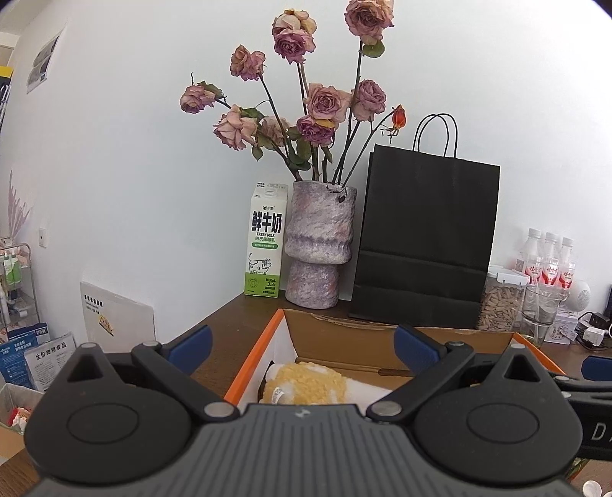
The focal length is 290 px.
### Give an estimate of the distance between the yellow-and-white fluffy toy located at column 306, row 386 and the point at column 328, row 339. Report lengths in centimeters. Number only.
16.3

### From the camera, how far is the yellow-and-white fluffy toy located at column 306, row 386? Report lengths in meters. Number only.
0.186

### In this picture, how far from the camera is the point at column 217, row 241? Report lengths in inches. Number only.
28.0

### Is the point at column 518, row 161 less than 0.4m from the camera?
no

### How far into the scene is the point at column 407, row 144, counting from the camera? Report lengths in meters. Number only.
0.565

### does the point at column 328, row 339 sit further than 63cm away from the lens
no

